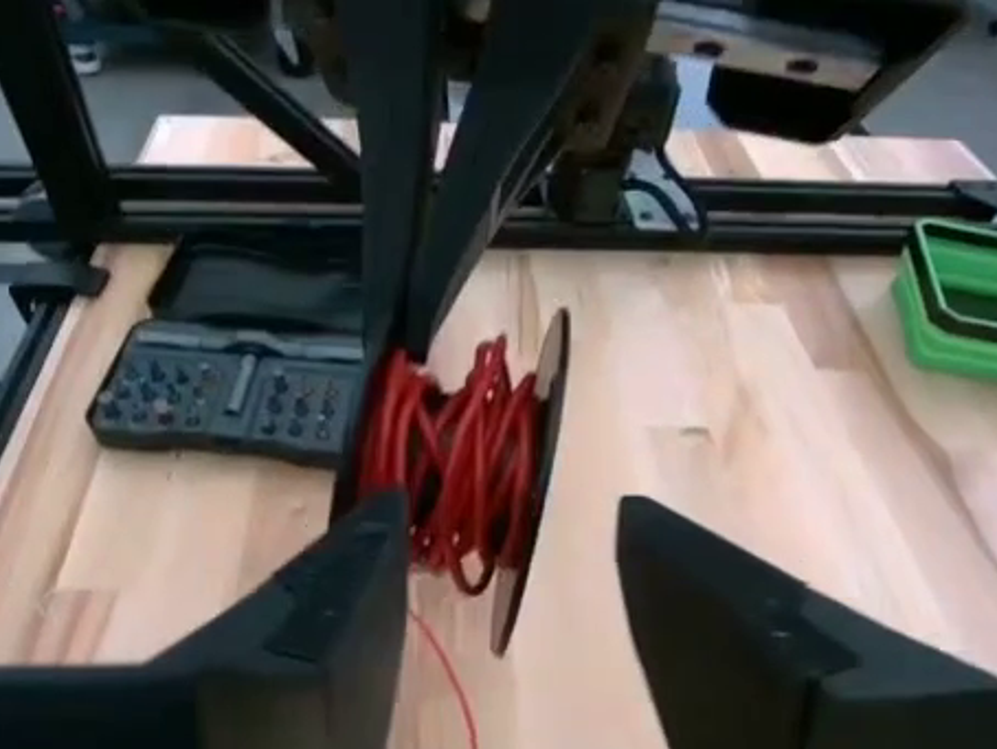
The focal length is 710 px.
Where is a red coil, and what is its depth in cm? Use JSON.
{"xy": [451, 451], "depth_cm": 13.4}
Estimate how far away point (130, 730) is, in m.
0.035
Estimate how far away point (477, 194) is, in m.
0.138
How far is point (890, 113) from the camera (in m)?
2.371
